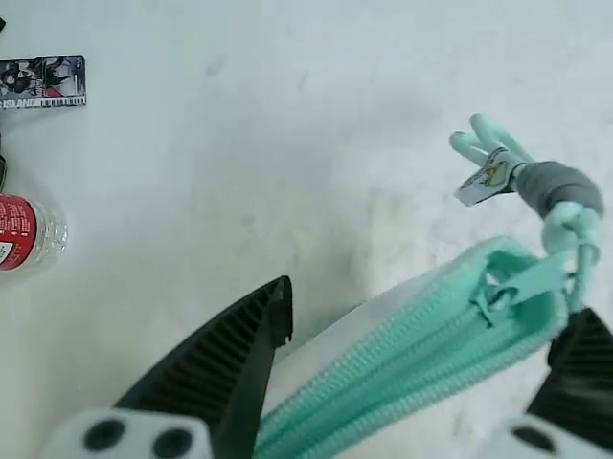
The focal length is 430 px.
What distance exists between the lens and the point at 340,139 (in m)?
0.328

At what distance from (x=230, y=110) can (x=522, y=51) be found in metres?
0.223

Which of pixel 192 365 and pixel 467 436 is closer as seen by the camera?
pixel 192 365

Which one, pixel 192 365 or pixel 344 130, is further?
pixel 344 130

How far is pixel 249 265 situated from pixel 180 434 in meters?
0.256

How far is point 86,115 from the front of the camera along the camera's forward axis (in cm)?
38.5

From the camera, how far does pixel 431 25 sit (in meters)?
0.324

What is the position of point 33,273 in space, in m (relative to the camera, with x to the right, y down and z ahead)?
(-0.244, 0.038, 0.374)

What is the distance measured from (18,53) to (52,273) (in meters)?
0.220

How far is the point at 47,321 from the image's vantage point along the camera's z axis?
366 millimetres

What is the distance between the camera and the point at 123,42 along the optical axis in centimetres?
38.6

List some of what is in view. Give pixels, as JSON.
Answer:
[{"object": "zipper slider", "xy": [498, 291]}]

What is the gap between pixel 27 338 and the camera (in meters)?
0.368

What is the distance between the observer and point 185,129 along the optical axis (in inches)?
14.19

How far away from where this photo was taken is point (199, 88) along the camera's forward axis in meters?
0.363

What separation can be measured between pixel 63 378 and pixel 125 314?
76 mm

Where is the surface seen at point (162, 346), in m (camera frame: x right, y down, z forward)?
(-0.120, 0.092, 0.339)
